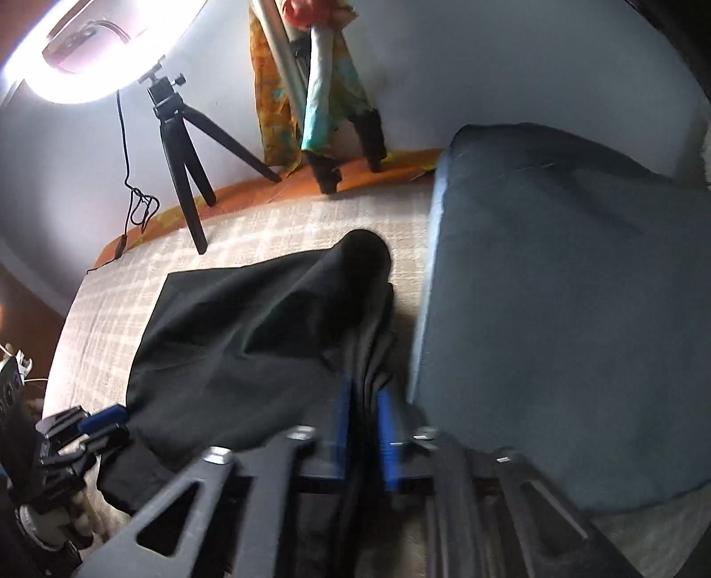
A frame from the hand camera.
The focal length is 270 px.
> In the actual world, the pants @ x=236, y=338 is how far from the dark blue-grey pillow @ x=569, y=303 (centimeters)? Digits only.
18.3
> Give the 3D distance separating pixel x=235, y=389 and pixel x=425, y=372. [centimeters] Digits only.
11.1
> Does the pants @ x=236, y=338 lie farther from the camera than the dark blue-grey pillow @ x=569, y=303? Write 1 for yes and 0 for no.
1
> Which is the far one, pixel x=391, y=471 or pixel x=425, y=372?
pixel x=425, y=372
